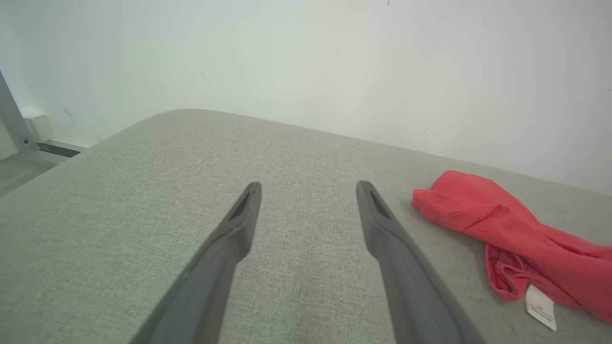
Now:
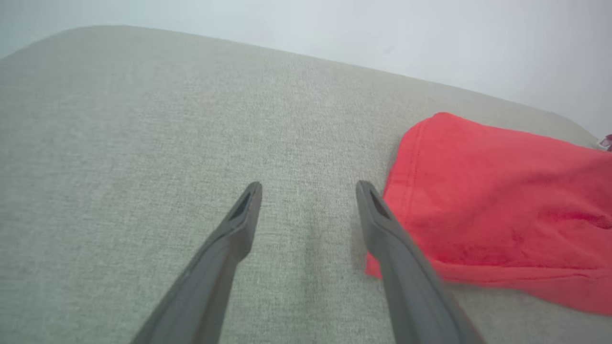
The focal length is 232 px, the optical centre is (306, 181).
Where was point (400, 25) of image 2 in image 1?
[437, 111]
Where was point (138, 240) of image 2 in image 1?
hidden
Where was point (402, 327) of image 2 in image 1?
on the gripper
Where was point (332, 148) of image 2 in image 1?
hidden
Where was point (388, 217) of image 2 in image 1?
on the gripper
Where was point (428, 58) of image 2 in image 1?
[466, 138]
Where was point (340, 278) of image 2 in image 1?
out of view
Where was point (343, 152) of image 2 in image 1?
hidden
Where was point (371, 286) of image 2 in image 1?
out of view
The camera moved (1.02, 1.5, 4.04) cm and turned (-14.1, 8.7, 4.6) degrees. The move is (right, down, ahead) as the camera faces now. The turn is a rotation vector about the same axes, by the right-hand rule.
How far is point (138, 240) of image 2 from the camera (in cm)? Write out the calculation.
In image 1: hidden, so can't triangulate
Estimated depth ≈ 13.5 cm
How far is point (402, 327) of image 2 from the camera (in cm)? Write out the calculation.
In image 1: it moves with the camera, so can't triangulate
Estimated depth ≈ 6.1 cm
